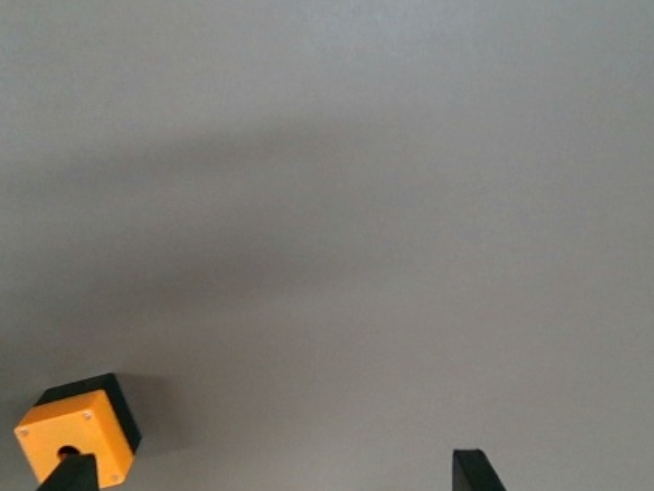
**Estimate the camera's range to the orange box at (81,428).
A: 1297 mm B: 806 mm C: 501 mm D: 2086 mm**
C

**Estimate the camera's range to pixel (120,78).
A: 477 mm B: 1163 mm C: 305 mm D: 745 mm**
A

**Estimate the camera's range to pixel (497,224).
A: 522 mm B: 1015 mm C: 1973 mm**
A

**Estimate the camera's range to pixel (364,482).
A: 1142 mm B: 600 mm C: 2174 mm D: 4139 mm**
B

